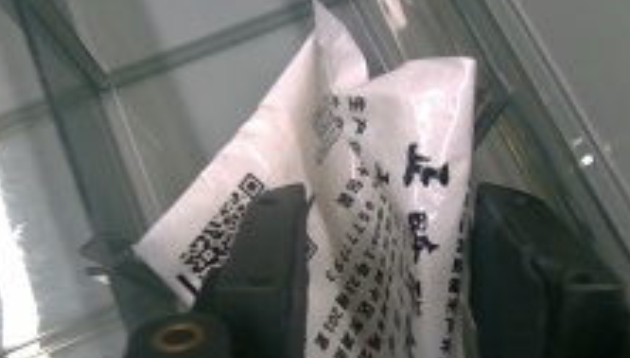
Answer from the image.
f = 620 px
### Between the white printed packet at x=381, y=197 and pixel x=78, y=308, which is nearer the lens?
The white printed packet at x=381, y=197.

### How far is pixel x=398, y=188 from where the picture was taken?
8.1 cm.

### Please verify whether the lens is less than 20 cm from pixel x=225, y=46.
Yep.

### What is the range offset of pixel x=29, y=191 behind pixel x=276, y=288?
6.3 cm.

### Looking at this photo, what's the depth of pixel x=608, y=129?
13.4 cm.

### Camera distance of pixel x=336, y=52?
10.3 cm.

